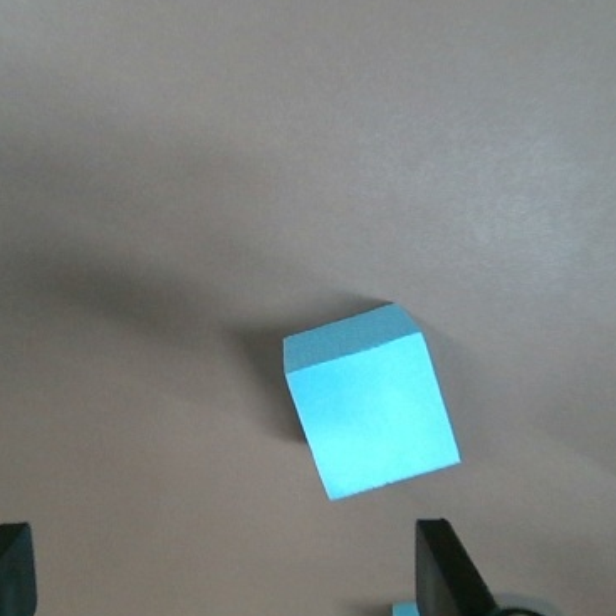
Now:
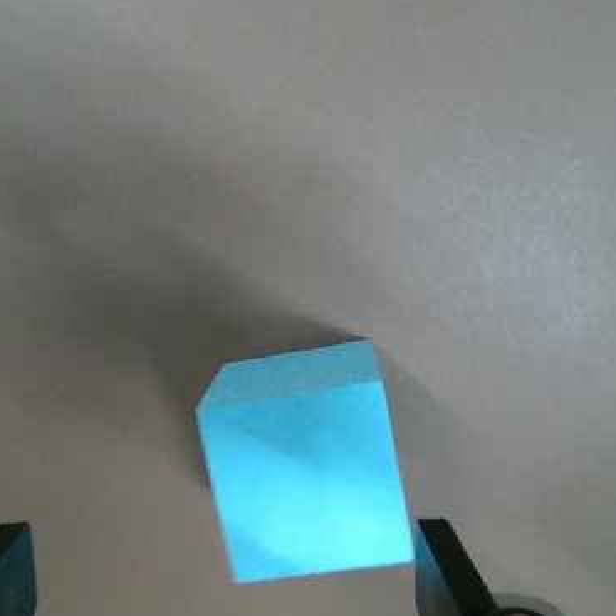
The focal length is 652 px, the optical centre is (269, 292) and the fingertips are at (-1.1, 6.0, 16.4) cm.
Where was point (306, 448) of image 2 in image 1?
[369, 394]
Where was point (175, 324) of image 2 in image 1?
[239, 310]
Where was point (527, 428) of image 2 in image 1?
[526, 354]
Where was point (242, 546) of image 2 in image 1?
[333, 473]
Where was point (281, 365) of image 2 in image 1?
[333, 331]
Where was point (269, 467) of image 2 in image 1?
[344, 412]
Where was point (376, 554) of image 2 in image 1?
[431, 463]
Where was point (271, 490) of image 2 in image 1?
[348, 429]
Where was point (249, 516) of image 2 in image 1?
[334, 450]
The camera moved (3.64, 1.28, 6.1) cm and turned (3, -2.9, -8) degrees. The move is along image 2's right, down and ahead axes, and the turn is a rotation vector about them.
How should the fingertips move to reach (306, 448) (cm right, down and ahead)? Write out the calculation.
Match in image 1: (369, 394)
Lens distortion: small
With the camera's turn undone = (369, 394) rotated by (-3, 2.9, 8) degrees = (386, 446)
Parallax in x = 386 − 306 = 80 px
Pixels from centre = 386 − 269 = 117 px
Depth = (focal length × move right − pixels from centre × move ahead) / parallax = (652 × 3.64 − 117 × 6.1) / 80 = (2373.28 − 713.7) / 80 = 1659.58 / 80 = 20.7 cm
Right of the camera = (x − centre x) × depth / focal length = (306 − 269) × 20.7 / 652 = 1.2 cm
Down from the camera = (y − centre y) × depth / focal length = (448 − 292) × 20.7 / 652 = 5.0 cm
From the fingertips = (right, down, depth) − fingertips = (1.2, 5.0, 20.7) − (-1.1, 6.0, 16.4) = (2.3, -1.0, 4.3) cm
Between the fingers? no
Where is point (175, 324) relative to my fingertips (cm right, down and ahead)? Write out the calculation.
Match in image 1: (239, 310)
Lens distortion: small
With the camera's turn undone = (239, 310) rotated by (-3, 2.9, 8) degrees = (267, 342)
Parallax in x = 267 − 175 = 92 px
Pixels from centre = 267 − 269 = -2 px
Depth = (focal length × move right − pixels from centre × move ahead) / parallax = (652 × 3.64 − (-2) × 6.1) / 92 = (2373.28 − (-12.2)) / 92 = 2385.48 / 92 = 25.9 cm
Right of the camera = (x − centre x) × depth / focal length = (175 − 269) × 25.9 / 652 = -3.7 cm
Down from the camera = (y − centre y) × depth / focal length = (324 − 292) × 25.9 / 652 = 1.3 cm
From the fingertips = (right, down, depth) − fingertips = (-3.7, 1.3, 25.9) − (-1.1, 6.0, 16.4) = (-2.6, -4.7, 9.5) cm
Between the fingers? no
